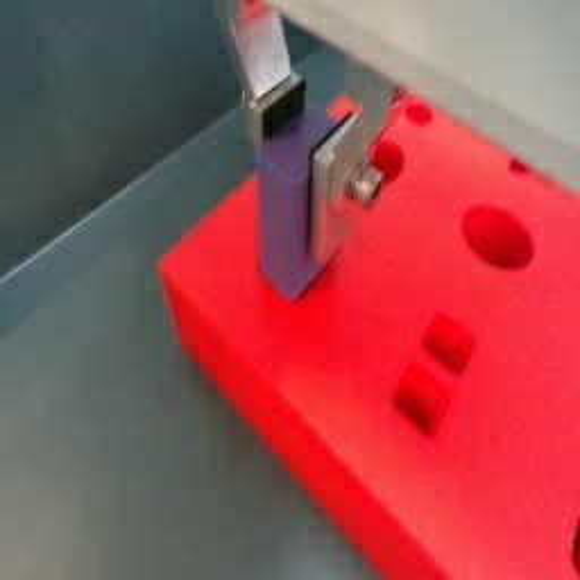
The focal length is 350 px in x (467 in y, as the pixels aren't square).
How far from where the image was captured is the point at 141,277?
0.735 feet

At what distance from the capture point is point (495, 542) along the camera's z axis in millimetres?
110

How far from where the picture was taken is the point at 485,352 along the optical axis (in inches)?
5.67

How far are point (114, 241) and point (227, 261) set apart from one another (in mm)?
115

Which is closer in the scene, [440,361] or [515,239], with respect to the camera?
[440,361]

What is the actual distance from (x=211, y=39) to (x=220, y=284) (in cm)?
19.9

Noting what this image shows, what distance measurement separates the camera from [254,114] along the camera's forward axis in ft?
0.431

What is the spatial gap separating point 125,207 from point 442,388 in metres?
0.225

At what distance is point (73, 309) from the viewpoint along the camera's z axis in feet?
0.693

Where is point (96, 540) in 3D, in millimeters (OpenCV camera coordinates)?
(-82, 82, 152)

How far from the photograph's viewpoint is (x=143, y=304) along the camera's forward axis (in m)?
0.214

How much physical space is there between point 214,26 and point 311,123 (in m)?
0.193

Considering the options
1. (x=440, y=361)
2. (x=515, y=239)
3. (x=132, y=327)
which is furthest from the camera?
(x=132, y=327)

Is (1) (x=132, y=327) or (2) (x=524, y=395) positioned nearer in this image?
(2) (x=524, y=395)

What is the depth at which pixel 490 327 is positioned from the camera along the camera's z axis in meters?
0.150

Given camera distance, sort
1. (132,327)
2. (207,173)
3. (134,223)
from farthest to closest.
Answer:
(207,173) > (134,223) > (132,327)

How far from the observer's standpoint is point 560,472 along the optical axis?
0.398 ft

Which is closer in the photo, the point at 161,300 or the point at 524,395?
the point at 524,395

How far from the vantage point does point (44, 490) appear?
162mm

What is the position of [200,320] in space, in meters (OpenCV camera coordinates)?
(-0.037, 0.010, 0.159)

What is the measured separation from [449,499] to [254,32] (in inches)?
5.32

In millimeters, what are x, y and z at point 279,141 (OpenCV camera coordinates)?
(-1, -43, 136)
